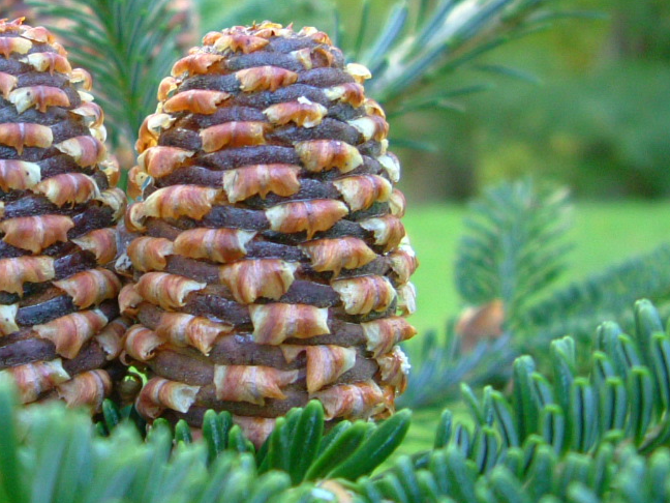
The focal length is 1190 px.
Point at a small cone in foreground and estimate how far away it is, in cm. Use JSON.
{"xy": [264, 238], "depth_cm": 19.1}
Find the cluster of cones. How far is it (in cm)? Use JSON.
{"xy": [69, 253], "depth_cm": 19.8}
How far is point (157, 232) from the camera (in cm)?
19.7
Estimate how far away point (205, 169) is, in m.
0.193
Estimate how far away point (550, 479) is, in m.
0.161
